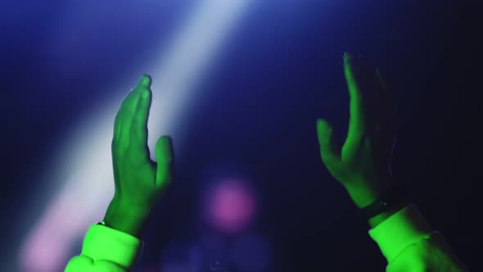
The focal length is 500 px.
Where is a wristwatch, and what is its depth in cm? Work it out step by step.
Location: (387, 201)
Edges: (361, 215), (407, 192)
Size in pixels = √((407 - 361)² + (215 - 192)²) = 51 px
Real size ≈ 6.5 cm
Depth = focal length · real size / size in pixels = 500 · 6.5 / 51 = 63.7 cm
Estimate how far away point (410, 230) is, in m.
0.607
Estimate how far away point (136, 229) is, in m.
0.665
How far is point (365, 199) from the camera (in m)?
0.643
